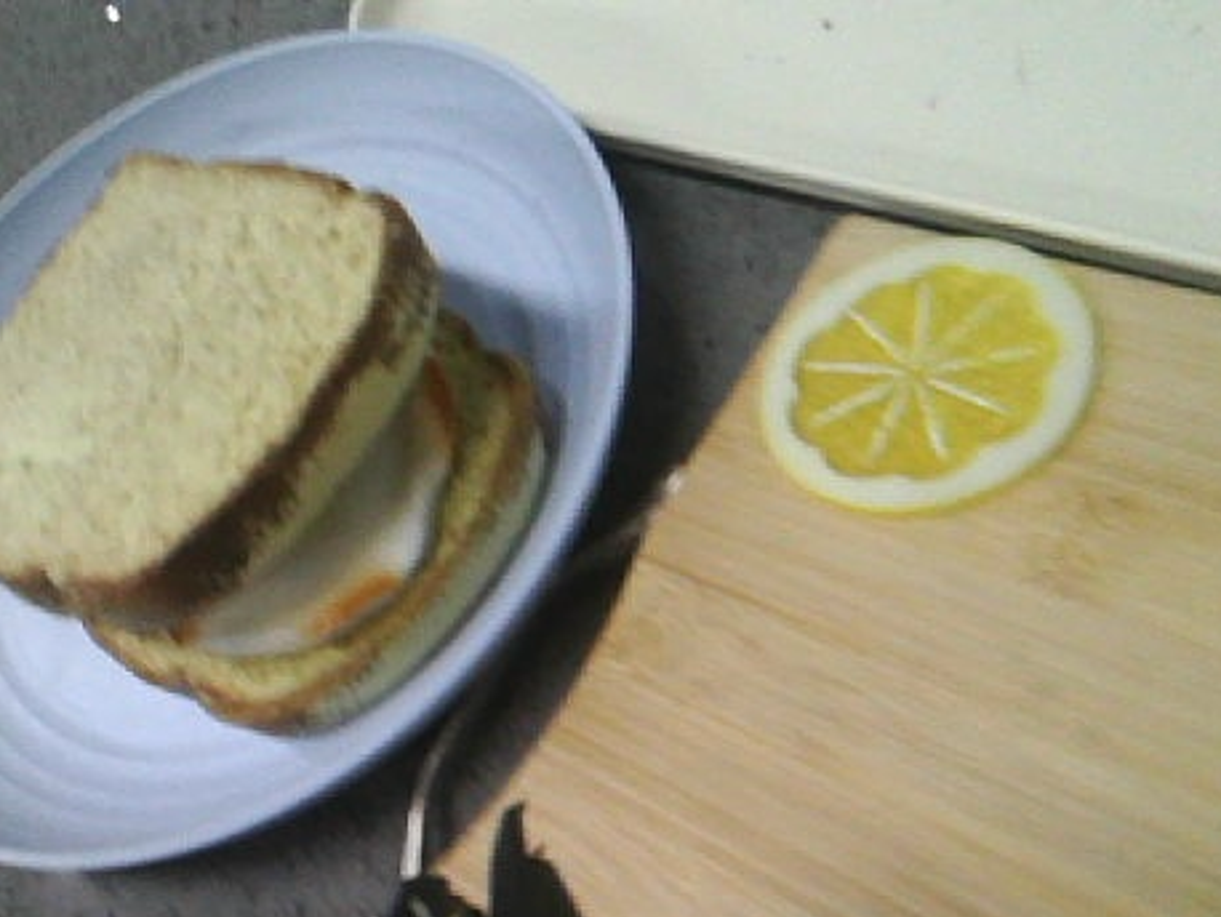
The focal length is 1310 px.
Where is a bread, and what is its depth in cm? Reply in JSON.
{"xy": [214, 345], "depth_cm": 26.4}
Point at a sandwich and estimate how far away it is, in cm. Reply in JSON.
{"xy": [233, 446], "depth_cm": 24.5}
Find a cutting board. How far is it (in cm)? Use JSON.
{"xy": [931, 806], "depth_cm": 21.8}
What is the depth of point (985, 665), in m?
0.22
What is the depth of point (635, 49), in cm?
33.0
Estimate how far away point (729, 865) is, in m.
0.23
